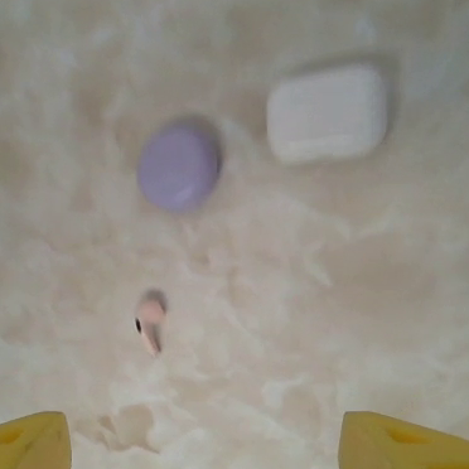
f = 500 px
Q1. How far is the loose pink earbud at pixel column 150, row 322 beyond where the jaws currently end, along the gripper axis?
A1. About 173 millimeters.

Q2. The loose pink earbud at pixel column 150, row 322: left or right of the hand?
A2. Left.

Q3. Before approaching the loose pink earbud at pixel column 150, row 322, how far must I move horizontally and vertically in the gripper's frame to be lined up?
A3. Left 30 millimeters and down 91 millimeters.

